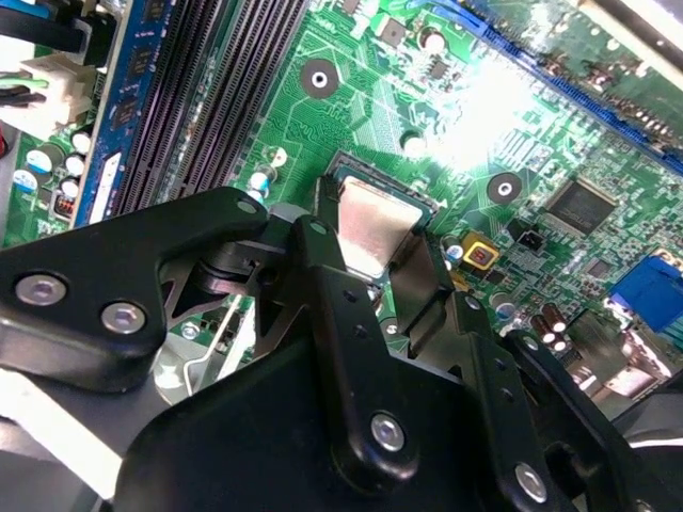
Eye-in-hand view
Prompt: From the camera, how far is the spot at pixel column 672, row 250?
Response: about 16.3 cm

Prompt: How far away does the spot at pixel column 425, row 404 sit from the point where this was shot?
Response: about 8.2 cm

Prompt: I'd like the distance from the camera to the spot at pixel column 522, row 29.
Response: about 9.4 cm

Prompt: Say which is more distant from the camera: the spot at pixel column 140, row 276 or the spot at pixel column 562, row 399.
Response: the spot at pixel column 562, row 399

